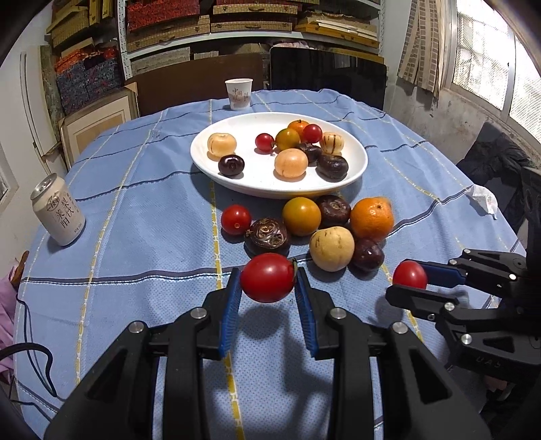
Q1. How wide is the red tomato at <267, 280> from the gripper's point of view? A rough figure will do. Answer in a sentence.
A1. I'd say 30 mm.

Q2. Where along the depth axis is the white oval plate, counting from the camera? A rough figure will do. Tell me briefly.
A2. Close to 200 mm.

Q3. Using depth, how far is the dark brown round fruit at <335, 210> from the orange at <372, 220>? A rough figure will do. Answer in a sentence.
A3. That's roughly 43 mm.

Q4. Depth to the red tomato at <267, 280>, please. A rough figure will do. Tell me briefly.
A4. 108 mm from the camera.

